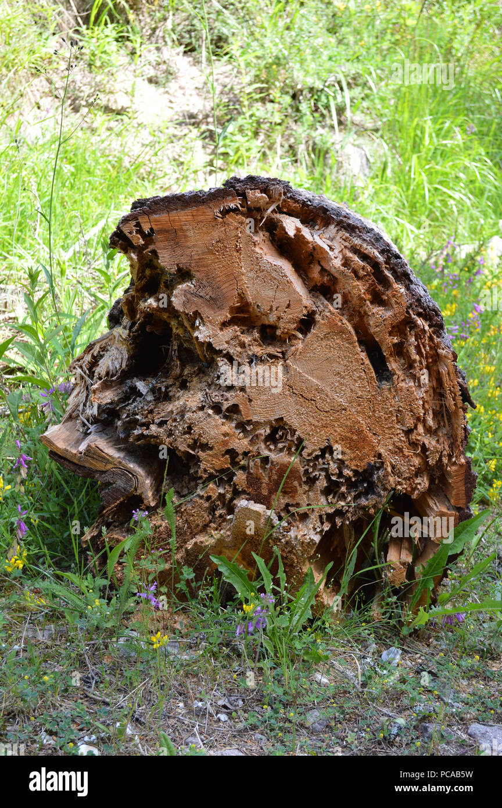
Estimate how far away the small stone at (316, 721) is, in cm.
201.4
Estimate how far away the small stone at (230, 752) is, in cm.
190.2
